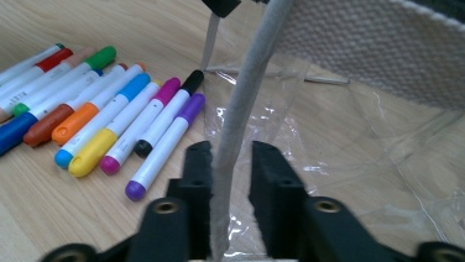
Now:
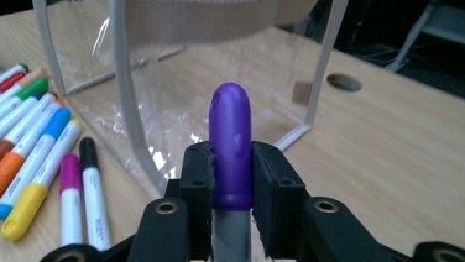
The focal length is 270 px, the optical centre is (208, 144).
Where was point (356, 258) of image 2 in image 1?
on the gripper
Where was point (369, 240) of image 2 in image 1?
on the gripper
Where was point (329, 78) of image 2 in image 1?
hidden
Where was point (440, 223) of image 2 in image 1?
[437, 185]
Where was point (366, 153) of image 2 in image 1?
[368, 126]
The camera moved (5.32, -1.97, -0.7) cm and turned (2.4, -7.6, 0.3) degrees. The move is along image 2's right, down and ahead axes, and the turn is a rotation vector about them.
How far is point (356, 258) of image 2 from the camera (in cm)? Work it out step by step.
In image 1: it moves with the camera, so can't triangulate
Depth by eye ≈ 5.2 cm
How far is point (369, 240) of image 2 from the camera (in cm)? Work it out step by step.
In image 1: it moves with the camera, so can't triangulate
Depth by eye ≈ 5.7 cm
